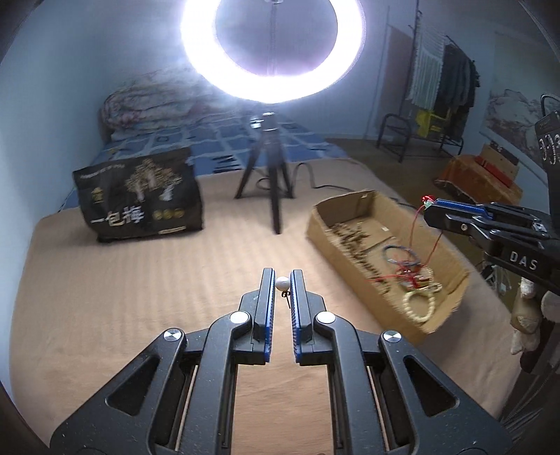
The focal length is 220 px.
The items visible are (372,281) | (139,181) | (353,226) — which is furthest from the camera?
(353,226)

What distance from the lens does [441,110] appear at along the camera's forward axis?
1.65 metres

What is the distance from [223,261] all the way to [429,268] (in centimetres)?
35.7

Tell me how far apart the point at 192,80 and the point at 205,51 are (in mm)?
753

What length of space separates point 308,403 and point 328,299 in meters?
0.15

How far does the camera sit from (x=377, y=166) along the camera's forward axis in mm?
1501

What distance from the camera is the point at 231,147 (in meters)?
0.71

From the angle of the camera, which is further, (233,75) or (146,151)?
(146,151)

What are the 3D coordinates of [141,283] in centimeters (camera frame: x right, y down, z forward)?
(-20.9, 9.4, 26.5)

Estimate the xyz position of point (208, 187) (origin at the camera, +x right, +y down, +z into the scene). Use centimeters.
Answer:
(-16.6, -7.8, 47.4)

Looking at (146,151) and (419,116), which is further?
(419,116)

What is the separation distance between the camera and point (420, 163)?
1.72 metres

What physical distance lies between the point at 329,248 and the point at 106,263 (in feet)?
1.23

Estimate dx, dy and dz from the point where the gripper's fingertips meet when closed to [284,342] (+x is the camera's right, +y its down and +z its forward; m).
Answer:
(0.005, 0.111, 0.099)

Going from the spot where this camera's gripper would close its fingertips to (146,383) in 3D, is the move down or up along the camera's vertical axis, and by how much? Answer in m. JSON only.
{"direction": "down", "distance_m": 0.018}

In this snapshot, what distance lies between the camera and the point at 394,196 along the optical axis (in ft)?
1.76

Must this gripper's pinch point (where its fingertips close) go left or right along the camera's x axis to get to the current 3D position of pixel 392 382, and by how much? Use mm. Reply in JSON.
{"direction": "right", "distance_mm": 33}

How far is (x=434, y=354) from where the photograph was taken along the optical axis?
0.20 m

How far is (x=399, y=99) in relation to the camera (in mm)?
1834

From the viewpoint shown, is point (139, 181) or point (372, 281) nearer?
point (372, 281)

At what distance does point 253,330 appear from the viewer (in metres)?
0.07

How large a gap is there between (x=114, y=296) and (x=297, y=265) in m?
0.29

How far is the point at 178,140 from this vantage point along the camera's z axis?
0.75 metres

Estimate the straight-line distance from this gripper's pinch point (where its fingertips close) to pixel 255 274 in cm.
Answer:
18.5

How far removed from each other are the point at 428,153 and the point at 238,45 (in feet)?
8.74

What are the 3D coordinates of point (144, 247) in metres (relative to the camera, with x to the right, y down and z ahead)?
(-0.237, 0.046, 0.319)

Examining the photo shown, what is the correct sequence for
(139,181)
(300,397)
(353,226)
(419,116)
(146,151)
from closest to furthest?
(300,397) < (139,181) < (353,226) < (146,151) < (419,116)
